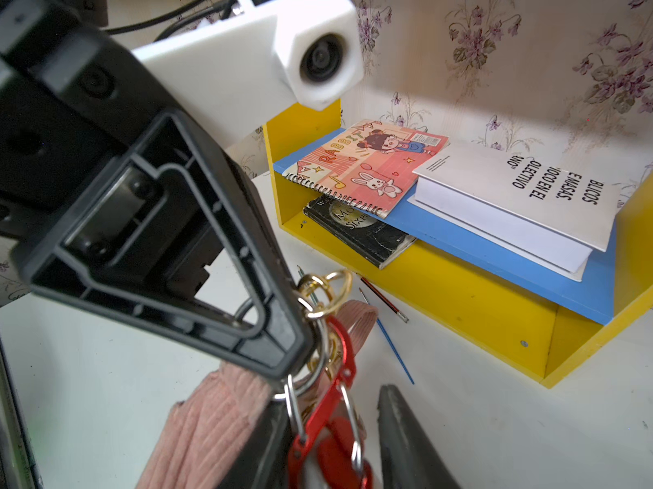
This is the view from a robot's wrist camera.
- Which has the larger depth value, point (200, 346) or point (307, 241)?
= point (307, 241)
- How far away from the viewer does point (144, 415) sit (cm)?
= 34.7
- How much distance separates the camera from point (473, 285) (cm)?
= 45.8
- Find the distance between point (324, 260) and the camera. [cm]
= 52.1
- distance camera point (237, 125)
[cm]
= 12.5
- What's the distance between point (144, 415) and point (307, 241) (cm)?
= 34.2
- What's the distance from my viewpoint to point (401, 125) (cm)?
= 62.3
